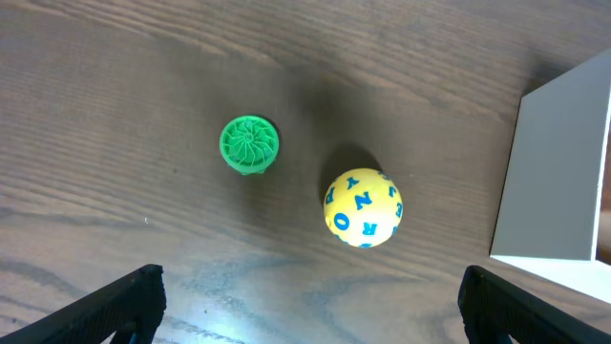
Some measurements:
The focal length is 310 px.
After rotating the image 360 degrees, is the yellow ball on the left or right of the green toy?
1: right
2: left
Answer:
1
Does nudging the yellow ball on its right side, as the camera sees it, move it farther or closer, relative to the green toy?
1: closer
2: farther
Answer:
1
